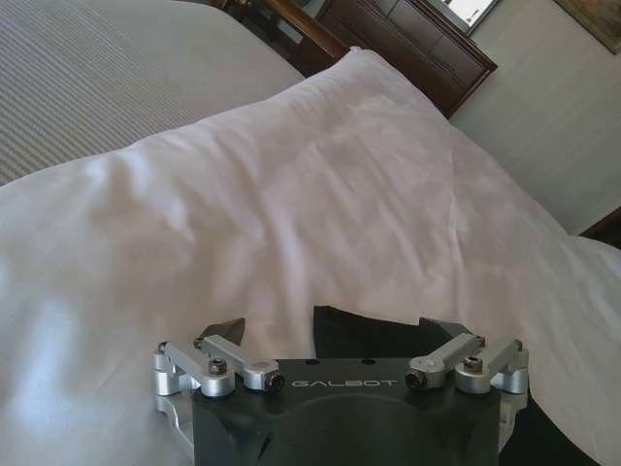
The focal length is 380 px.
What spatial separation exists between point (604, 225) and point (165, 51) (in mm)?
3481

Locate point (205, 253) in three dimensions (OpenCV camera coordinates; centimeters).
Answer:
(-6.4, 0.9, 22.9)

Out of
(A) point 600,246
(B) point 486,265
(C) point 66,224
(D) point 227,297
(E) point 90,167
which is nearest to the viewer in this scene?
(C) point 66,224

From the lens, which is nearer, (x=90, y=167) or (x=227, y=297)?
(x=227, y=297)

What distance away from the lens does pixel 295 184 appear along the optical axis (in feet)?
1.153

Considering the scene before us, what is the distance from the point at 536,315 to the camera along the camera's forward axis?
1.611 feet

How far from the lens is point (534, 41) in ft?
8.886

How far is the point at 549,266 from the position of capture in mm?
715

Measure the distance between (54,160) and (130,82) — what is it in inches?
10.27

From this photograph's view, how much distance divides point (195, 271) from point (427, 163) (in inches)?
21.06

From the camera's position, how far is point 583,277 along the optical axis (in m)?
0.826

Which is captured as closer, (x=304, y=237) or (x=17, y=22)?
(x=304, y=237)

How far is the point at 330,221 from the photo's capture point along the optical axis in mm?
343

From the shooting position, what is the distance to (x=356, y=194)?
40.7 cm

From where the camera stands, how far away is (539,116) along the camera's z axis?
2.906 metres

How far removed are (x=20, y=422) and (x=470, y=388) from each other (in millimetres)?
150

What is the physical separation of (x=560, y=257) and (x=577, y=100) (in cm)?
265.0

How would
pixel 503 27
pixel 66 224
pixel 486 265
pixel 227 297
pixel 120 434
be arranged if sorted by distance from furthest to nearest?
pixel 503 27
pixel 486 265
pixel 227 297
pixel 66 224
pixel 120 434

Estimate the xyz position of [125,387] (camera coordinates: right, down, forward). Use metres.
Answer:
(-0.073, 0.059, 0.149)

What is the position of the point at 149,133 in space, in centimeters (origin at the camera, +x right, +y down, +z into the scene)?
(-24.4, -15.7, 57.0)

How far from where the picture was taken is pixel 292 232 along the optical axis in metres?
0.302

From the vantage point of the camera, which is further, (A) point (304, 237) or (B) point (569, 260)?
(B) point (569, 260)

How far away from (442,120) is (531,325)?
0.785 metres
